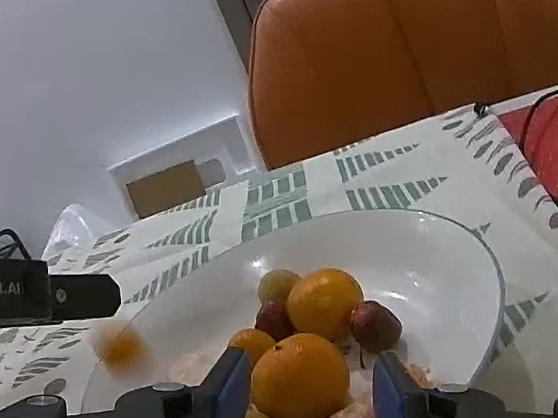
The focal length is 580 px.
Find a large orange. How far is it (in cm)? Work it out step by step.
Location: (301, 383)
Endpoints: (258, 409), (342, 354)
Apparent size = √((342 − 258)² + (409 − 354)²) = 100 px
Actual size ≈ 4.2 cm
Depth = focal length × actual size ÷ apparent size = 580 × 4.2 ÷ 100 = 24.4 cm
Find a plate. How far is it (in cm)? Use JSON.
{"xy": [448, 255], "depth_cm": 27.1}
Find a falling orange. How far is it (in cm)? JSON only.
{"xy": [122, 350], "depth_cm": 29.1}
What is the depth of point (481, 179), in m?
0.37
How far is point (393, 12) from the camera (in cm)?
76.0
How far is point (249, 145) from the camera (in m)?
1.75
